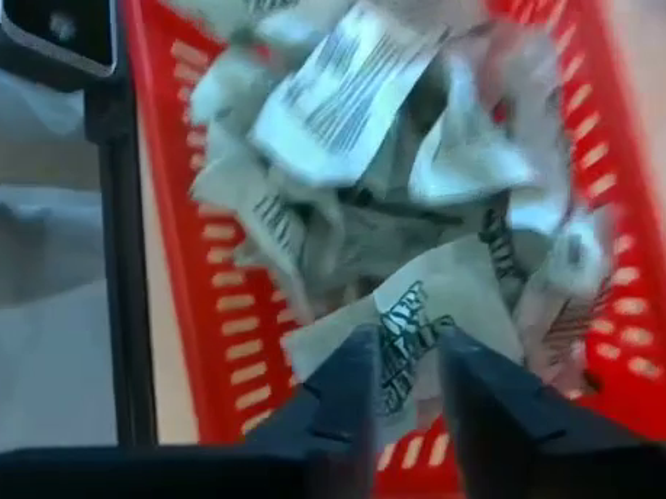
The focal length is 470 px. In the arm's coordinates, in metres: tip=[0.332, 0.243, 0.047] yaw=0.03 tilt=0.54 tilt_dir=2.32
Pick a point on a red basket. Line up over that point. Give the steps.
Red basket: pixel (234, 314)
Where the gripper would land: (415, 342)
Gap right in the picture: about -0.056 m
Gap up in the picture: about 0.005 m
Picture right, in the arm's axes = (cos(yaw), sin(yaw)) = (cos(0.03), sin(0.03)) = (1.000, 0.030)
Picture up, in the arm's axes = (-sin(yaw), cos(yaw)) = (-0.030, 1.000)
Move = gap right * picture right + gap up * picture up = -0.056 * (1.000, 0.030) + 0.005 * (-0.030, 1.000) = (-0.056, 0.003) m
Goal = tip + move = (0.332, 0.243) + (-0.056, 0.003) = (0.276, 0.246) m
Length of the move = sqrt((-0.056)^2 + 0.003^2) = 0.056 m
Lined up before moving (within 0.02 m)? 0.056 >= 0.02, so no
